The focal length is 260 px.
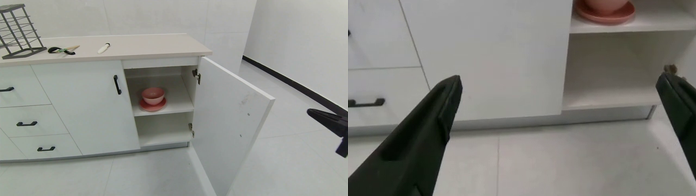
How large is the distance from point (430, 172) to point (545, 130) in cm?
82.5

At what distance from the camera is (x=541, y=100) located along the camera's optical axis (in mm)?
786

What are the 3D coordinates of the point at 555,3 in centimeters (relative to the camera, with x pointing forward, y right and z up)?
(59.3, 7.8, 21.6)

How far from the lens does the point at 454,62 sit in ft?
2.250

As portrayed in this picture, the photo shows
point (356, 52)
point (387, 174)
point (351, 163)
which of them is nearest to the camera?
point (387, 174)

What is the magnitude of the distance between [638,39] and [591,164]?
0.527m

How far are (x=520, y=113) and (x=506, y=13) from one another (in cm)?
32.0

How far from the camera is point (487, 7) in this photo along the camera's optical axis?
0.597 meters

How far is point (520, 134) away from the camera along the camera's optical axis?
2.954 ft

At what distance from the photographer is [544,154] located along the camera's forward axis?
84.2cm

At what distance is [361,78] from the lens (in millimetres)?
715

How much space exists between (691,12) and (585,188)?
594mm

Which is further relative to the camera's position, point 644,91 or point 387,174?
point 644,91

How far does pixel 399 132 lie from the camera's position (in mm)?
93

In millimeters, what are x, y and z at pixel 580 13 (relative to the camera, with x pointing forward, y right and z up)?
(704, 161, 230)

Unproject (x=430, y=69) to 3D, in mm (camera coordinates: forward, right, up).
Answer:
(699, -234, 74)

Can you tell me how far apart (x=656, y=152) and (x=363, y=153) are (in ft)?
3.125

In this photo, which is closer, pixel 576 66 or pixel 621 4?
pixel 621 4

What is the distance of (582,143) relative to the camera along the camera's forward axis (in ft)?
2.847

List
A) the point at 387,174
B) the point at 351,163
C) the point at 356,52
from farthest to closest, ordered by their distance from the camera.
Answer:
the point at 351,163 → the point at 356,52 → the point at 387,174

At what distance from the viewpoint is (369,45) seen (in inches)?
25.67

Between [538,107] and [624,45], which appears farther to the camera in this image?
[624,45]

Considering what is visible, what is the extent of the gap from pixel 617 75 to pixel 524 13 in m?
0.481
